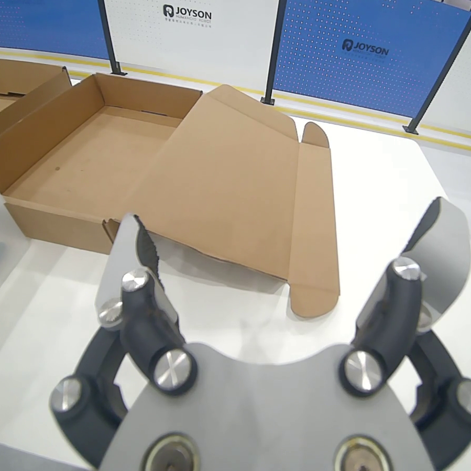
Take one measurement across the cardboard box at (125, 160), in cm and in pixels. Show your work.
Real span ≈ 48.6 cm
Edge pixels: (11, 127), (335, 221)
Span in the image = √((335 − 11)² + (221 − 127)²) = 337 px
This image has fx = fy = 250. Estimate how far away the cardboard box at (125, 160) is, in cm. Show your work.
Depth = focal length × real span ÷ span in the image = 250 × 48.6 ÷ 337 = 36.1 cm
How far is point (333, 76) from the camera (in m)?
2.285
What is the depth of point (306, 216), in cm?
37.8
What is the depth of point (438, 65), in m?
2.105
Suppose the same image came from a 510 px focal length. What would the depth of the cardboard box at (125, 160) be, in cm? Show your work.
Depth = focal length × real span ÷ span in the image = 510 × 48.6 ÷ 337 = 73.5 cm
